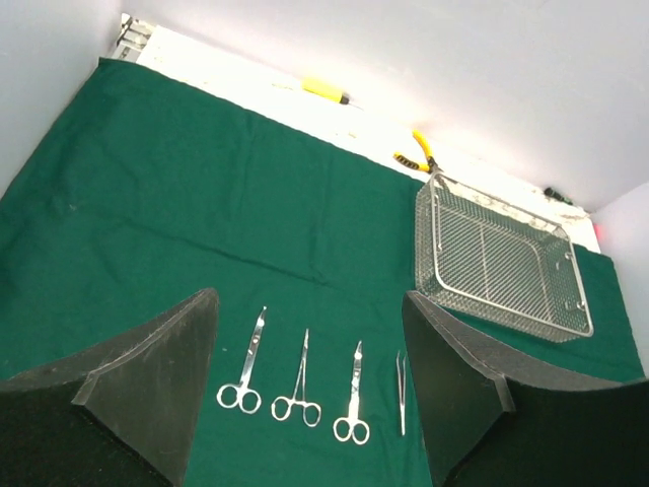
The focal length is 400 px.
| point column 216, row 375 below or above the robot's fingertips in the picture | below |
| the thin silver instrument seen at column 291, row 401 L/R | left |
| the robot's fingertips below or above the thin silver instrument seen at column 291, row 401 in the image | above |
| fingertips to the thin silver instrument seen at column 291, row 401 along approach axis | 3.8 inches |
